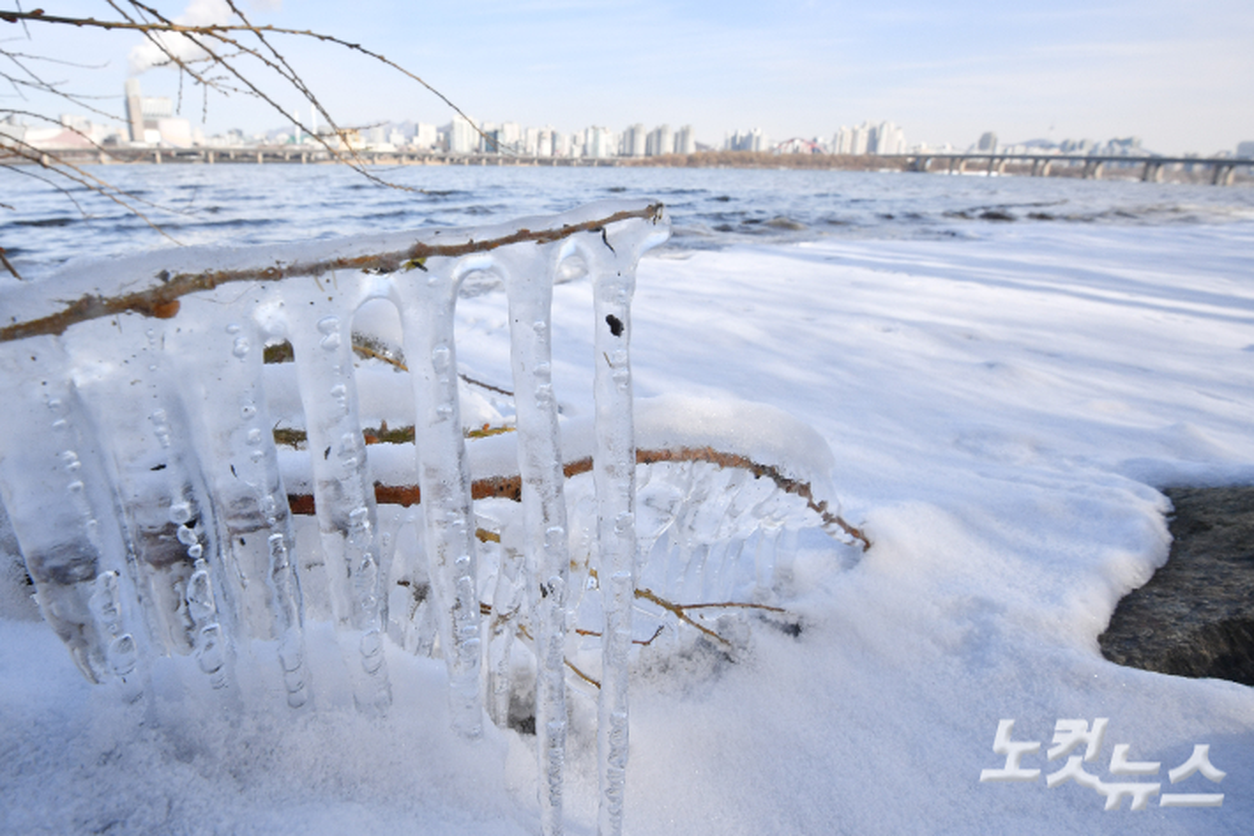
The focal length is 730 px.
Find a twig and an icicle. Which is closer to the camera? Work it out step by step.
Twig: at (733, 605), depth ≈ 58.1 cm
Icicle: at (445, 481), depth ≈ 38.6 cm
Comparison: 38.6 < 58.1
Closer to the camera: icicle
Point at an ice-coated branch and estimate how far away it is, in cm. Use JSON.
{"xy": [585, 465], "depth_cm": 48.6}
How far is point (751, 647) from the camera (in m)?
0.609
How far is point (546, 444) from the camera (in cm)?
39.0
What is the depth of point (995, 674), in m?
0.568
